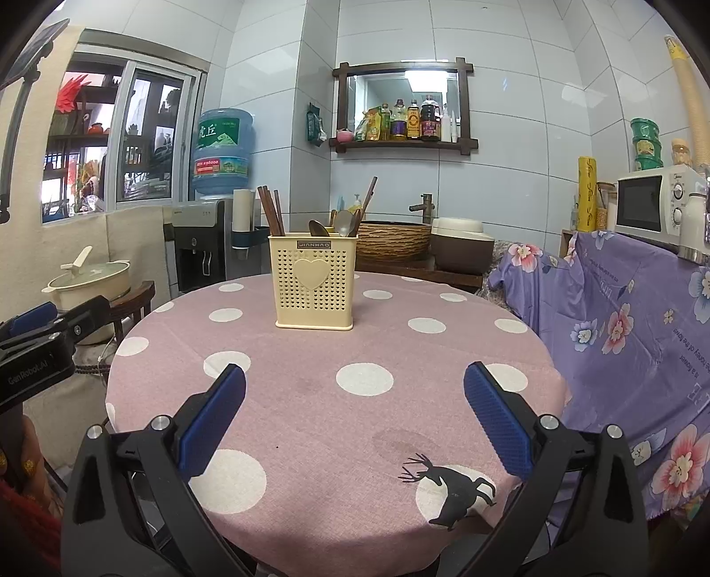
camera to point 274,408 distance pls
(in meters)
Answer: The camera is 0.259 m from point 274,408.
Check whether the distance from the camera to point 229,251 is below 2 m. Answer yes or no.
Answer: Yes
